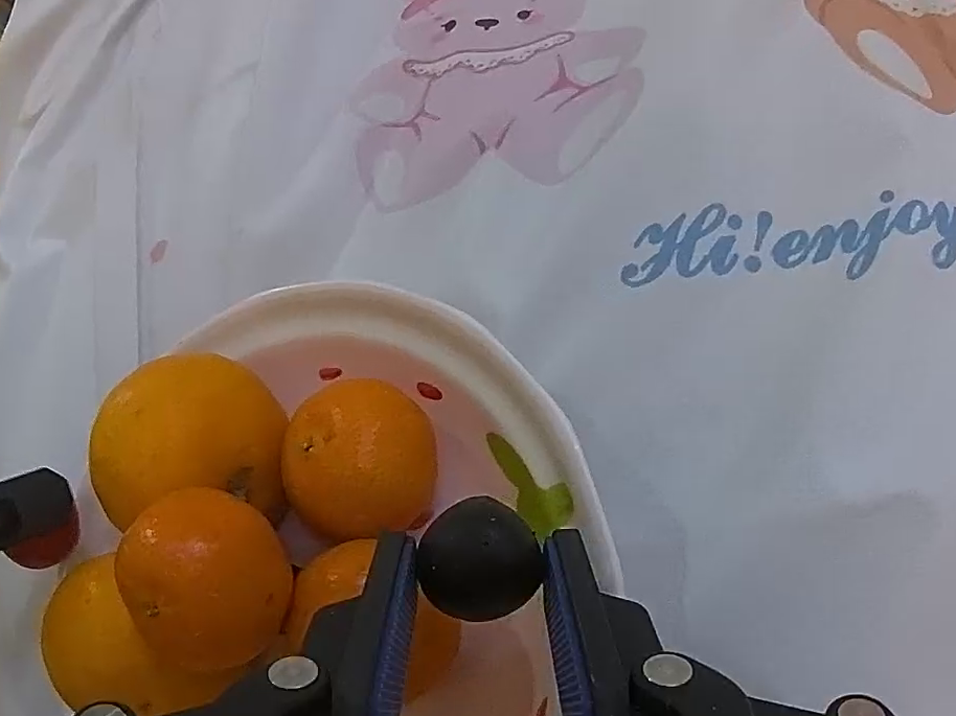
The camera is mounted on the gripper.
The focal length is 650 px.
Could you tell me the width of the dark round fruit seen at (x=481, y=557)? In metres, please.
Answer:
roughly 0.024 metres
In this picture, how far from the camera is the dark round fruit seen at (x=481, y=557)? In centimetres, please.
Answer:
Around 11.5 centimetres.
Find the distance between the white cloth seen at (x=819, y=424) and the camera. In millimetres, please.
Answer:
Depth: 132 millimetres.
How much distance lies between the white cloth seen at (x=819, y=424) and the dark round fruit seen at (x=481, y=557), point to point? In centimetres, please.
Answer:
The distance is about 8.2 centimetres.
